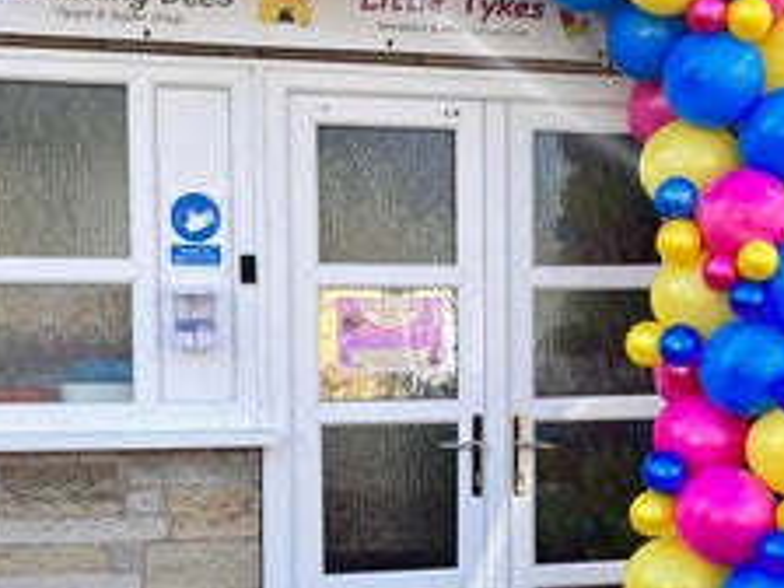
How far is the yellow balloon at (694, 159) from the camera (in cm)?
318.8
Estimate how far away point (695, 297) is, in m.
3.188
